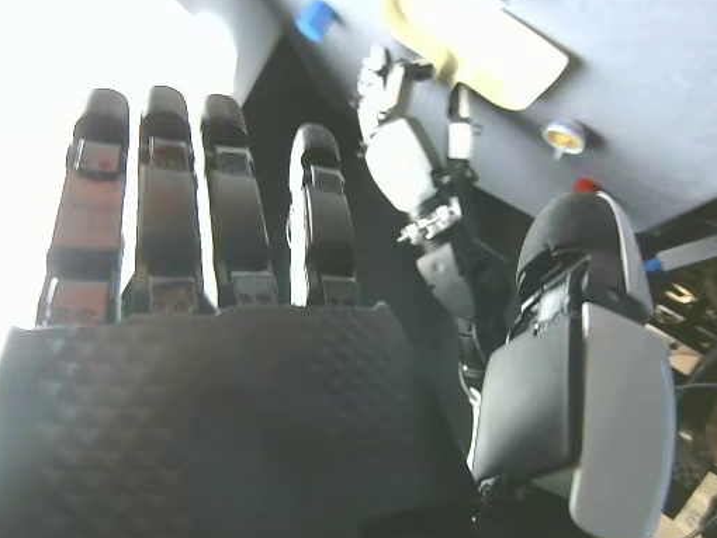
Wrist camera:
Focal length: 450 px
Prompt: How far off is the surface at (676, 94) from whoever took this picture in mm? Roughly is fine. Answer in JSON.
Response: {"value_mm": 363}

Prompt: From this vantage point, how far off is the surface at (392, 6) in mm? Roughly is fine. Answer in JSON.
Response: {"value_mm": 467}

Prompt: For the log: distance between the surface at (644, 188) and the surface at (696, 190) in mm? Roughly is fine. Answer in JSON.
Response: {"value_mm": 70}

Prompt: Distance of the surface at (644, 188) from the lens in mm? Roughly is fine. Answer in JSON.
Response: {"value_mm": 537}

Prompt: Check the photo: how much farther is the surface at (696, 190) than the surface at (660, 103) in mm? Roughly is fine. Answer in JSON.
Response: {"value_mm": 86}

